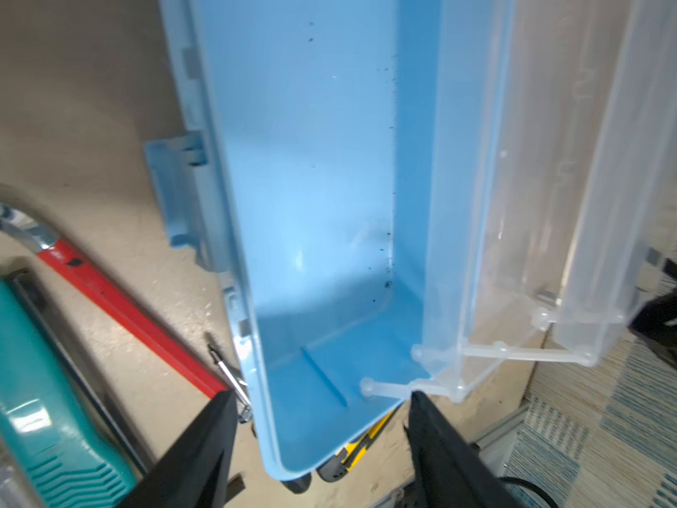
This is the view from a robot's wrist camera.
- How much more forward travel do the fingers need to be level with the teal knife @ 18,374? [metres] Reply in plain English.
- Looking down the gripper's axis, the fingertips are behind the teal knife @ 18,374 by 0.028 m.
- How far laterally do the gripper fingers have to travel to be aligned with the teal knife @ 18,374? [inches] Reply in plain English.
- In the left-right direction, the teal knife @ 18,374 is displaced from the claw by 5.2 in left.
